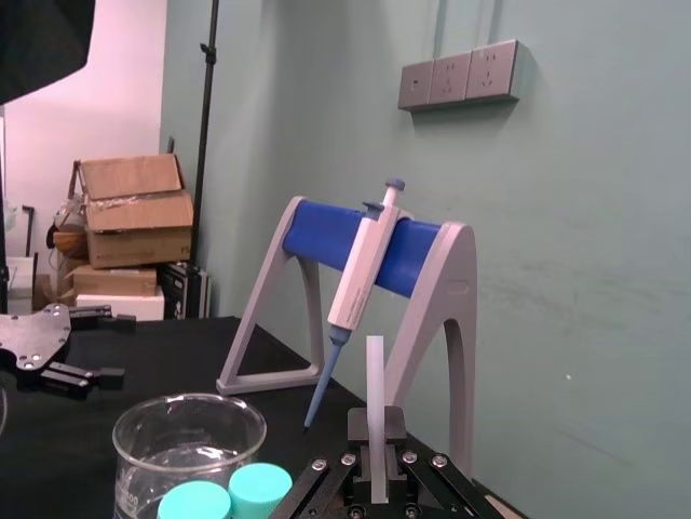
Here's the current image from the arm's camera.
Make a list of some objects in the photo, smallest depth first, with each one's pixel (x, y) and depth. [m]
turquoise cap: [255, 490]; 0.222 m
glass beaker: [162, 443]; 0.304 m
blue and white pipette stand: [432, 266]; 0.345 m
white pipette: [375, 230]; 0.388 m
wall power socket: [495, 72]; 0.715 m
white box: [21, 277]; 1.214 m
cardboard box: [90, 280]; 1.628 m
white box: [144, 308]; 1.662 m
cardboard box: [139, 210]; 1.707 m

